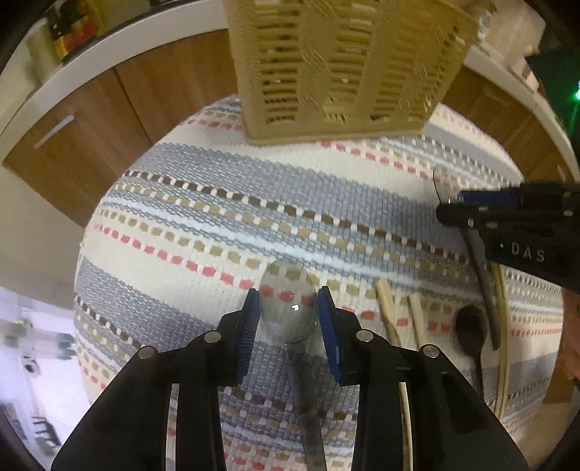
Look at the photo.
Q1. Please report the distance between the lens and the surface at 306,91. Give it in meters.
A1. 0.128 m.

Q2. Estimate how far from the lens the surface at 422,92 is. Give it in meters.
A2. 0.131 m.

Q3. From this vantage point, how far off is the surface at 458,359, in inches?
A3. 4.4 in.

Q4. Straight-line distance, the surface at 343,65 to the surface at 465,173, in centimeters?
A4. 16.6 cm.

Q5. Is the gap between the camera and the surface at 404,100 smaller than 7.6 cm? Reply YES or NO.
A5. NO.

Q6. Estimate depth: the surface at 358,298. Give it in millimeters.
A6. 131 mm.

